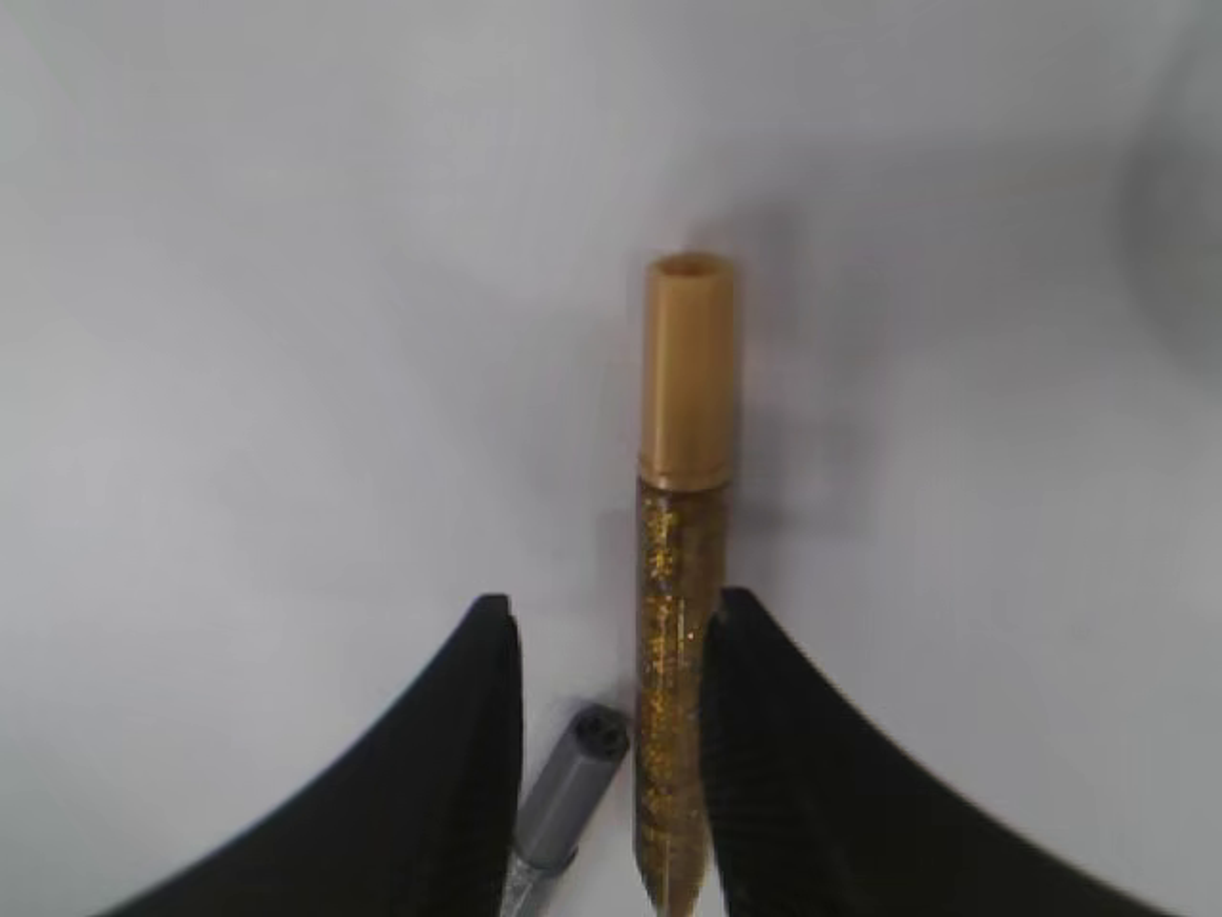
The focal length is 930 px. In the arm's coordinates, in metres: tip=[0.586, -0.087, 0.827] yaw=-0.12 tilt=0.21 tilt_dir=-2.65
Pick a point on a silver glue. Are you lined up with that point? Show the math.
Silver glue: at (568, 774)
Spot straight below the gripper: (631, 506)
Offset right in the image ≈ -0.009 m
Offset up in the image ≈ -0.056 m
Image right, in the arm's axes = (cos(yaw), sin(yaw)) = (cos(-0.12), sin(-0.12)) = (0.993, -0.120)
Image up, in the arm's axes = (-sin(yaw), cos(yaw)) = (0.120, 0.993)
Move = offset right * image right + offset up * image up = -0.009 * (0.993, -0.120) + (-0.056) * (0.120, 0.993) = (-0.016, -0.055) m
Goal = tip + move = (0.586, -0.087) + (-0.016, -0.055) = (0.570, -0.142) m
Distance to move = sqrt((-0.016)^2 + (-0.055)^2) = 0.057 m
Lined up (within 0.02 m)? 0.057 >= 0.02, so no
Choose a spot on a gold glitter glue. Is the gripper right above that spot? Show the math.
Gold glitter glue: at (676, 575)
Spot straight below the gripper: (631, 506)
Offset right in the image ≈ 0.008 m
Offset up in the image ≈ -0.009 m
Image right, in the arm's axes = (cos(yaw), sin(yaw)) = (cos(-0.12), sin(-0.12)) = (0.993, -0.120)
Image up, in the arm's axes = (-sin(yaw), cos(yaw)) = (0.120, 0.993)
Move = offset right * image right + offset up * image up = 0.008 * (0.993, -0.120) + (-0.009) * (0.120, 0.993) = (0.007, -0.010) m
Goal = tip + move = (0.586, -0.087) + (0.007, -0.010) = (0.593, -0.097) m
Distance to move = sqrt(0.007^2 + (-0.010)^2) = 0.012 m
Lined up (within 0.02 m)? 0.012 < 0.02, so yes
